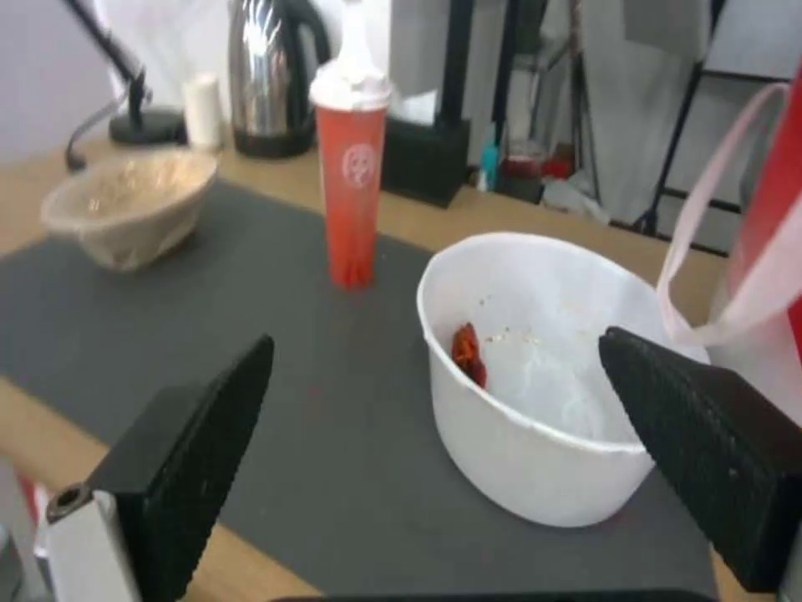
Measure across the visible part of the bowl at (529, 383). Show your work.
Physical span ≈ 23.3 cm
Opposite edges: (476, 486), (598, 255)
Apparent span = √((598 − 476)² + (486 − 255)²) = 261 px
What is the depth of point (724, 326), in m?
0.251
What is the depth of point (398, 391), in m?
0.401
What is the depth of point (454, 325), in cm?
42.7
